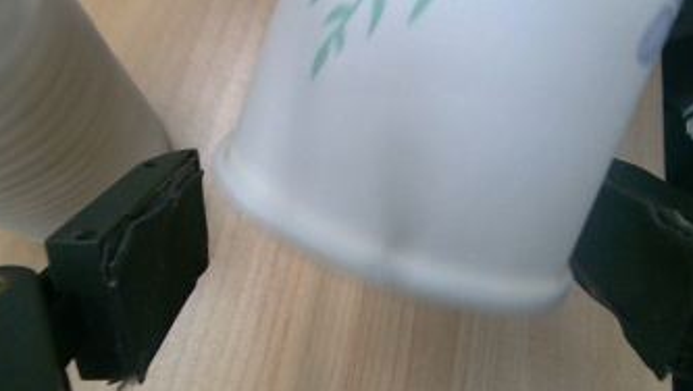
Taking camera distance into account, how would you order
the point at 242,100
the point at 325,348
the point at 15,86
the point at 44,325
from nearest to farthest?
the point at 44,325 → the point at 15,86 → the point at 325,348 → the point at 242,100

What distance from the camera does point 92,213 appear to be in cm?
7.1

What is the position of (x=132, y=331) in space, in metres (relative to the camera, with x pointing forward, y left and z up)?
(0.069, 0.032, -0.020)

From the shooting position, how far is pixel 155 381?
6.72 inches

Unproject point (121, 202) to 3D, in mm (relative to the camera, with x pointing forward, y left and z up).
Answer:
(74, 36, -1)

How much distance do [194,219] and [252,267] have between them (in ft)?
0.33

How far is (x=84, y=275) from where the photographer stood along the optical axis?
0.211 ft

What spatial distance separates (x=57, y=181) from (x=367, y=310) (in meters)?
0.12

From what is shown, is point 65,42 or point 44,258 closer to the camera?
point 65,42

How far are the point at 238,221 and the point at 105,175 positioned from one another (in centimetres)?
5.6

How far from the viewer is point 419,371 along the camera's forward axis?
0.18 metres

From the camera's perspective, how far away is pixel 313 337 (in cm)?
17.8

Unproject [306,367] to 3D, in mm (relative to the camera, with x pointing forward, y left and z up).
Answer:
(175, 15, -66)

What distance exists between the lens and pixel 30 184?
0.13m

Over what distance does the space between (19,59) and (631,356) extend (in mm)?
230

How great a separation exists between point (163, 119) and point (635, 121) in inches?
8.87

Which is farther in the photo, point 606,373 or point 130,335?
point 606,373

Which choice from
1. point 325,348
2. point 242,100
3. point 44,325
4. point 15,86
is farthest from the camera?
point 242,100

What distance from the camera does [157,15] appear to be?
21.9 cm

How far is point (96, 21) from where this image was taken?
216 millimetres

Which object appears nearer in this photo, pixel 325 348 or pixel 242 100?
pixel 325 348

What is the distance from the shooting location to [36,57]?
10.6 cm

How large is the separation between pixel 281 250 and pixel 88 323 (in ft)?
0.40
